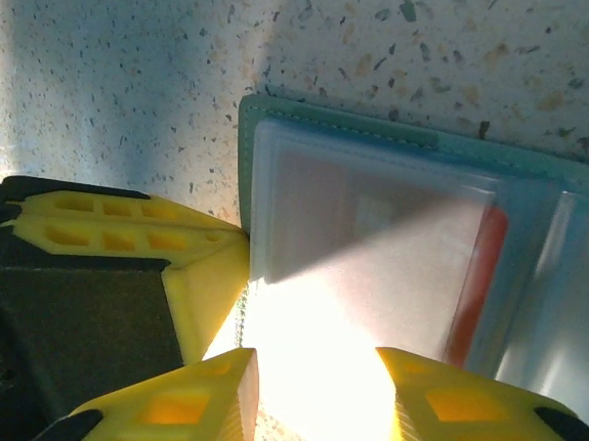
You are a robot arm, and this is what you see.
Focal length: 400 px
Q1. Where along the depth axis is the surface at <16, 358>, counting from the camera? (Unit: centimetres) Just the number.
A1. 9.3

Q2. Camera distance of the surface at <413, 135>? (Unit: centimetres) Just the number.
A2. 8.9

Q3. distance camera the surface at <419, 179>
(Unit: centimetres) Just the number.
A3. 8.4

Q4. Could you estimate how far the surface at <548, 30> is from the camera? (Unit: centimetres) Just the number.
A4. 6.8

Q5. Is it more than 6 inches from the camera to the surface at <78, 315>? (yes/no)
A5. No.

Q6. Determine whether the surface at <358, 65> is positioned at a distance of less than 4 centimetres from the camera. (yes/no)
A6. No.

